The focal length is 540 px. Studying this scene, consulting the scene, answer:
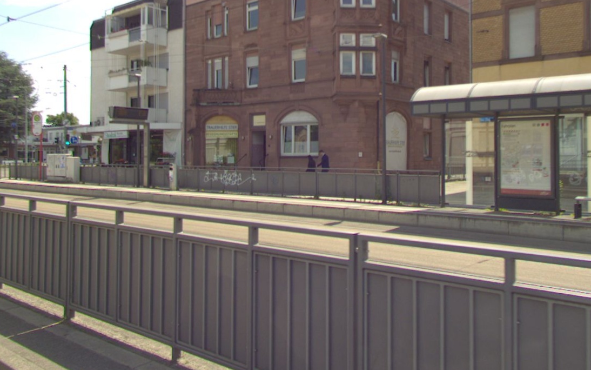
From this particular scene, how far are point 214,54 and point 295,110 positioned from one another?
789 cm

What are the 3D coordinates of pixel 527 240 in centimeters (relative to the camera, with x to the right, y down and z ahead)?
(453, 103, 1080)

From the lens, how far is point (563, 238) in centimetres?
1037

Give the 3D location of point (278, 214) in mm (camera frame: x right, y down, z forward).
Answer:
(-483, 774, 14909)

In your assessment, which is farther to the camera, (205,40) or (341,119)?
(205,40)

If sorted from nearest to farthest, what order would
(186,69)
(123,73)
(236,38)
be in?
(236,38) → (186,69) → (123,73)

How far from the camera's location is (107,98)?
42.1m

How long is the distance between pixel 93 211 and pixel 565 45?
18.6 metres

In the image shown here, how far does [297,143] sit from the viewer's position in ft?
106

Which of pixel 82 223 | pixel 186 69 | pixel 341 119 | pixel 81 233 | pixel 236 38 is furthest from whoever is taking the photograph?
pixel 186 69

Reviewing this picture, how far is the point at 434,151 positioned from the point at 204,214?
21266 millimetres

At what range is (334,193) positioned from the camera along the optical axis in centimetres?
1650

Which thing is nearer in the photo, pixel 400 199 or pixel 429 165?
pixel 400 199

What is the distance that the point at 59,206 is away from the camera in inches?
771

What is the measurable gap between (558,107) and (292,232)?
607 cm

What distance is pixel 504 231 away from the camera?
11.1m

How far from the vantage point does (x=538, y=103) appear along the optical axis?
11.0 metres

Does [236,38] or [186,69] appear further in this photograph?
[186,69]

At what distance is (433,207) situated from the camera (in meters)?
14.4

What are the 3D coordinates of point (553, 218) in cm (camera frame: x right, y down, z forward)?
(581, 72, 1242)

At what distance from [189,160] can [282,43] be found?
35.0 ft

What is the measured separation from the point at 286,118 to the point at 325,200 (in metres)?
14.3

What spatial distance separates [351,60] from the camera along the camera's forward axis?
91.1 ft
